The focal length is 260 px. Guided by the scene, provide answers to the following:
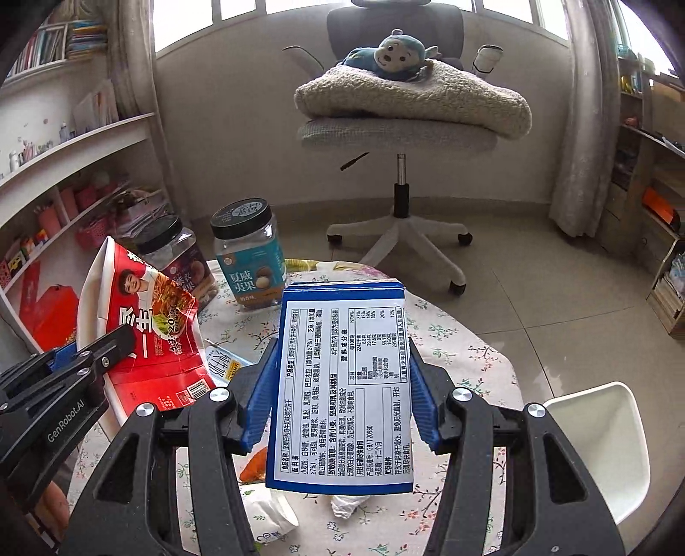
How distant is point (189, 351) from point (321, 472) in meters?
0.141

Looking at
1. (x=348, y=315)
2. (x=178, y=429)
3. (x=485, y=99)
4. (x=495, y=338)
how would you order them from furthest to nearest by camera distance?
1. (x=495, y=338)
2. (x=485, y=99)
3. (x=348, y=315)
4. (x=178, y=429)

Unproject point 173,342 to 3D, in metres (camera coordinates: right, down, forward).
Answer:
(-0.123, 0.046, 0.160)

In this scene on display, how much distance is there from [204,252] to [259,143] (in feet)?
1.886

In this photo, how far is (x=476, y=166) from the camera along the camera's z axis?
3.534ft

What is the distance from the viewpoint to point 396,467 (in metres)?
0.076

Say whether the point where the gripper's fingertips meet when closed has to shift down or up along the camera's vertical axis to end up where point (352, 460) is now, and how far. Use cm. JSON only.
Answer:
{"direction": "down", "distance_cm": 2.9}

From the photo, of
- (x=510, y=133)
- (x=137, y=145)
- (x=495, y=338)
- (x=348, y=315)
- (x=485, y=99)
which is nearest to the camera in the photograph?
(x=348, y=315)

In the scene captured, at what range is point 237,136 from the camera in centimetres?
102.5

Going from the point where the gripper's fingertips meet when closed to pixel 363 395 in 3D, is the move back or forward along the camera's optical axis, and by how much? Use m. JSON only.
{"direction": "back", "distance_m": 0.035}

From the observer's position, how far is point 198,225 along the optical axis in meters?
1.271

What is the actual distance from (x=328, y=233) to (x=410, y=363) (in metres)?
0.965

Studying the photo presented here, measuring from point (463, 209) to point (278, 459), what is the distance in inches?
53.27

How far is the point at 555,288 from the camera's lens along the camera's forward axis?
73.8 centimetres

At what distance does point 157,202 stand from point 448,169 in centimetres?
141.6

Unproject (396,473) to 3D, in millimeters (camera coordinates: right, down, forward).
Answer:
(19, 70, 75)

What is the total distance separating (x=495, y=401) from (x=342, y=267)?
0.339 meters

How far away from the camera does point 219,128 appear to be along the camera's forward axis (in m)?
0.991

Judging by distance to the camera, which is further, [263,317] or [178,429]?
[263,317]

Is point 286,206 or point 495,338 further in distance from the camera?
point 286,206

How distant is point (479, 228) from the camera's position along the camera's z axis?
1091 mm

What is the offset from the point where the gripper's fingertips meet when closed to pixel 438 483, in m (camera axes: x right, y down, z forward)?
(0.094, 0.167, 0.064)

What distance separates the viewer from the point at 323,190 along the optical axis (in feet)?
3.980

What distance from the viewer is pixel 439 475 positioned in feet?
0.655

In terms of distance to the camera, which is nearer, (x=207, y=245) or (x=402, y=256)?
(x=402, y=256)

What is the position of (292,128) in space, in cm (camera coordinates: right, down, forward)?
(-22.3, -66.9, 102.3)

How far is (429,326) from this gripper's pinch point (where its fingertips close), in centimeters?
30.5
